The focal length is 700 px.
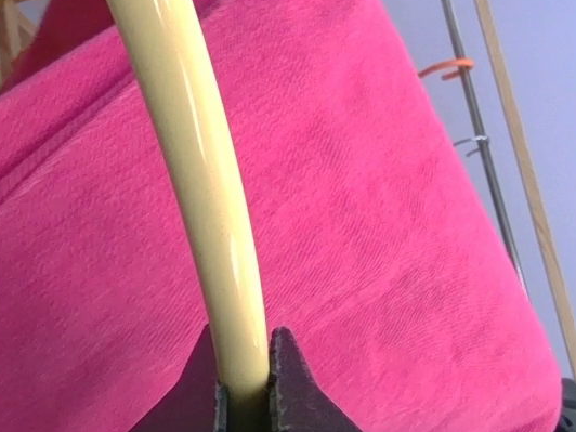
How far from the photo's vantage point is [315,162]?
0.175 meters

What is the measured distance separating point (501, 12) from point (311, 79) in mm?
950

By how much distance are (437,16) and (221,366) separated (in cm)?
80.1

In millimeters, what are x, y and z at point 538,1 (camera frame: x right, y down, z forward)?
(354, -302, 1030)

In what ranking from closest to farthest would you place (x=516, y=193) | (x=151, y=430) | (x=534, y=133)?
(x=151, y=430) → (x=516, y=193) → (x=534, y=133)

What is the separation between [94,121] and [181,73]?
2.85 inches

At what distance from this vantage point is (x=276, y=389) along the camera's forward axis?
10.7cm

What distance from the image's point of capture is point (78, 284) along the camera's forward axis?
0.496ft

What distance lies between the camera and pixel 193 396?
0.103 metres

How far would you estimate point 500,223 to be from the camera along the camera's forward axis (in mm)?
727

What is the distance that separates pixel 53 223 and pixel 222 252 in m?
0.066

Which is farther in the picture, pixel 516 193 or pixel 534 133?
pixel 534 133

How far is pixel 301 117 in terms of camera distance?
17.0cm

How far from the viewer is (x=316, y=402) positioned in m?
0.103

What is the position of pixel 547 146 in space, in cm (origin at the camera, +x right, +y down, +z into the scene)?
(35.0, -9.3, 97.5)

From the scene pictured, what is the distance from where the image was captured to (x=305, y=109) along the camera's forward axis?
0.170 metres

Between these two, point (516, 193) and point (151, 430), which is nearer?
point (151, 430)
